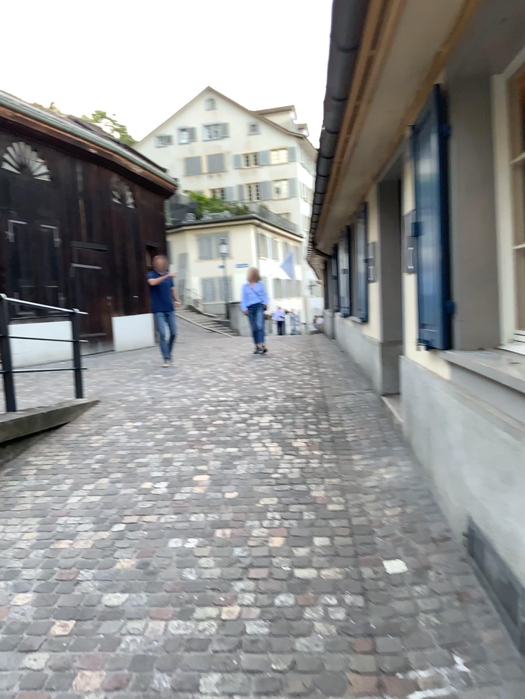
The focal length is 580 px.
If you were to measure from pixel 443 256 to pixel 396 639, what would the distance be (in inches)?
66.3

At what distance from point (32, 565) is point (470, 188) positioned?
273 centimetres

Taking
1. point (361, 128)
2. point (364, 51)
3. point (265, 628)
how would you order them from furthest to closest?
1. point (361, 128)
2. point (364, 51)
3. point (265, 628)

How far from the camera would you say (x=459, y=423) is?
2547 mm

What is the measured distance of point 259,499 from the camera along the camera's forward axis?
342cm

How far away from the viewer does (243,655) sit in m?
2.09

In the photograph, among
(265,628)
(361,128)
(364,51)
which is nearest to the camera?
(265,628)

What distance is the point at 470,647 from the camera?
2.02m

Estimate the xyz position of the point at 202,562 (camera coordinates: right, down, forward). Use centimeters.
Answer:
(-28, 104, 274)

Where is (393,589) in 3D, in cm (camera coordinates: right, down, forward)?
(55, 103, 243)

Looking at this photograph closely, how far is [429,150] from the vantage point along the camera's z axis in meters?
2.84

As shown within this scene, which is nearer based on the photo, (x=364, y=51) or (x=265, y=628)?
(x=265, y=628)

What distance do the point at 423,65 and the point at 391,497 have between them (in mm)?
2254

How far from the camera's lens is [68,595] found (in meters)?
2.53

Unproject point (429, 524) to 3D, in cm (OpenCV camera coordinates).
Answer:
(84, 91, 292)

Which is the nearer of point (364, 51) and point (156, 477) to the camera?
point (364, 51)

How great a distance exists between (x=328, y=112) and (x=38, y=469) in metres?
3.17

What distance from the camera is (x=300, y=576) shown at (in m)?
2.58

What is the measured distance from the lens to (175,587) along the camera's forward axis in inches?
100

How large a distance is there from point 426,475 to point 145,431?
249 centimetres

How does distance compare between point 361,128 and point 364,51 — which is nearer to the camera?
point 364,51

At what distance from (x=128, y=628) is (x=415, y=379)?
2.15 m

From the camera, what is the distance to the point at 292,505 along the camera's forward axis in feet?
10.9
